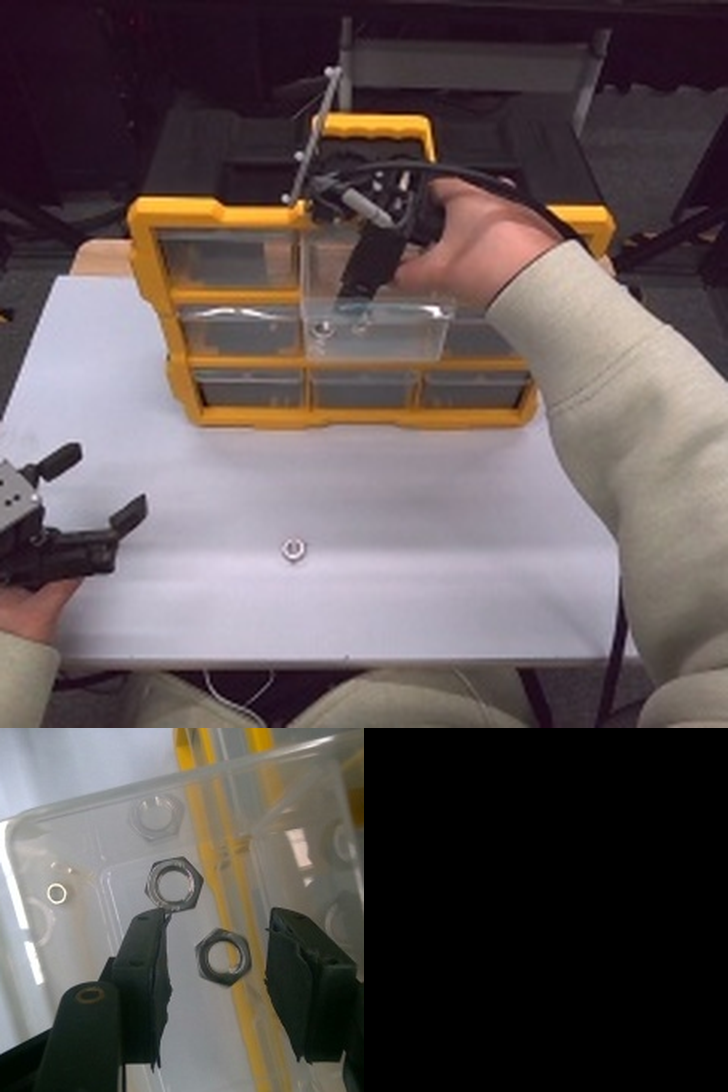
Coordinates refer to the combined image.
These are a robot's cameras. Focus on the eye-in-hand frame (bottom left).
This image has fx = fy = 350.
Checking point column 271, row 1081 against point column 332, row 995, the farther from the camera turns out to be point column 271, row 1081.
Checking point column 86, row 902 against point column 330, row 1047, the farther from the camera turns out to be point column 86, row 902.
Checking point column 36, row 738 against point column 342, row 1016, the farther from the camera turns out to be point column 36, row 738.
